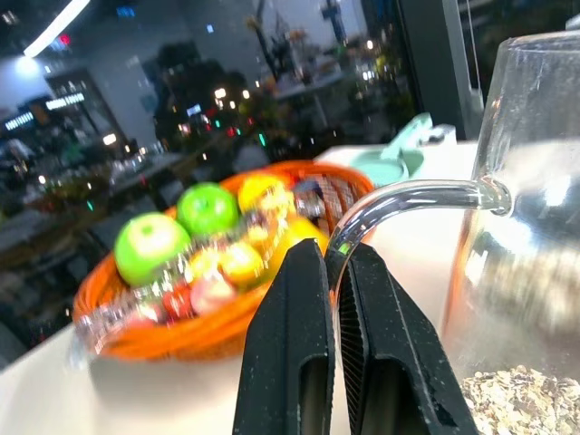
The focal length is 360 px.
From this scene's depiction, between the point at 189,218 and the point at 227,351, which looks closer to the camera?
the point at 227,351

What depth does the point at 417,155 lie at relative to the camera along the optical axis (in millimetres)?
437

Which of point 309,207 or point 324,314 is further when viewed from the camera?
point 309,207

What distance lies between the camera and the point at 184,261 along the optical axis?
0.262 metres

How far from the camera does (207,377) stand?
263 mm

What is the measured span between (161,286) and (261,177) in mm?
165

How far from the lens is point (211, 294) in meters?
0.229

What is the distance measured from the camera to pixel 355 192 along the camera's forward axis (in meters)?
0.316

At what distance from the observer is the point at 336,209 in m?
0.337

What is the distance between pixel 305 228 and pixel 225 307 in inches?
3.52

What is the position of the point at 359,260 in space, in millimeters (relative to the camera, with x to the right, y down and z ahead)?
(15, 9, 81)

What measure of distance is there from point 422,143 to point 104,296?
463mm

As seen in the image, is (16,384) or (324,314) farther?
(16,384)

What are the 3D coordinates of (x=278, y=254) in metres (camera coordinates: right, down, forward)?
(-0.009, 0.023, 0.252)

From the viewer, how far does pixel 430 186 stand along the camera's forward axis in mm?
79

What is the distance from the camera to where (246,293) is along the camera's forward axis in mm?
238

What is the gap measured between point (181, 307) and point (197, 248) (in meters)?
0.050

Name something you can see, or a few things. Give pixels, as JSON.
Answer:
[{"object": "glass mug", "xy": [536, 209]}]
